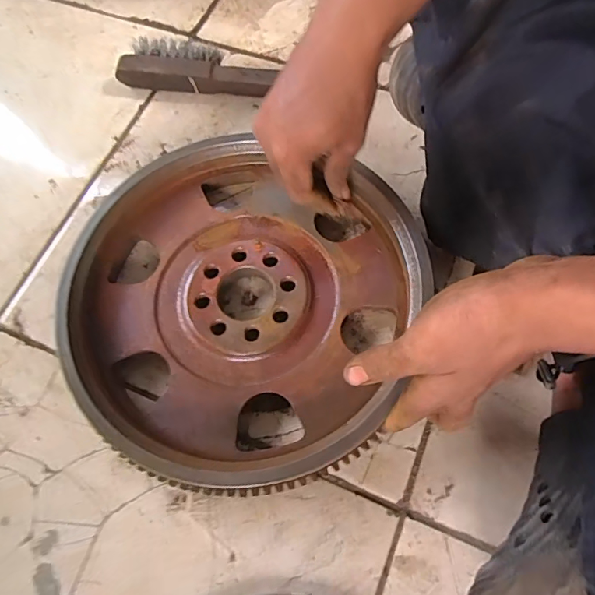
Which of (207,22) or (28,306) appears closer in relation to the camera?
(28,306)

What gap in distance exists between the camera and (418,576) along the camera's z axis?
0.333 metres

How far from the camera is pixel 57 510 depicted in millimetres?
362

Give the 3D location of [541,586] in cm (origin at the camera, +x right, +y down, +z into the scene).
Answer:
(13.4, 15.8, 24.7)

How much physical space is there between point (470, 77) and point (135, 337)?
335 mm

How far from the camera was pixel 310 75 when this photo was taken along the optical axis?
30.6cm

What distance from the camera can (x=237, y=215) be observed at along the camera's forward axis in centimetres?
43.4

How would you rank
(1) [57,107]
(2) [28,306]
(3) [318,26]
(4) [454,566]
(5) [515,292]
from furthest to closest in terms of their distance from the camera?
1. (1) [57,107]
2. (2) [28,306]
3. (4) [454,566]
4. (3) [318,26]
5. (5) [515,292]

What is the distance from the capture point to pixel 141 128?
50.8 centimetres

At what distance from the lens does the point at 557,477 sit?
0.976 feet

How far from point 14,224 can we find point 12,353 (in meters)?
0.144

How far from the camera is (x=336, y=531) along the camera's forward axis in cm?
35.1

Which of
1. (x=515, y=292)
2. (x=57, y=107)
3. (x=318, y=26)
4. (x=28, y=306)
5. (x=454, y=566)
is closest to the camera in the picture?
(x=515, y=292)

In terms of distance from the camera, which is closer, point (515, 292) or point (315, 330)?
point (515, 292)

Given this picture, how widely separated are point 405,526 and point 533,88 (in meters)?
0.332

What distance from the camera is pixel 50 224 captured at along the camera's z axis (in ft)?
1.533

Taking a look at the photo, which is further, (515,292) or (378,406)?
(378,406)

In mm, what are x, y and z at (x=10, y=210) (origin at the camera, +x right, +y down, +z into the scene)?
(-305, -92, 478)

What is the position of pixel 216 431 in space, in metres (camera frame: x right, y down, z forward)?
(-0.065, 0.108, 0.360)

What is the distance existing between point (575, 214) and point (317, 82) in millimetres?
208

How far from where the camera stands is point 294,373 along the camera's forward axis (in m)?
0.374

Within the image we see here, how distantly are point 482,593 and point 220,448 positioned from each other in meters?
0.200

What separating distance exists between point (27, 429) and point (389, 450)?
1.009 feet
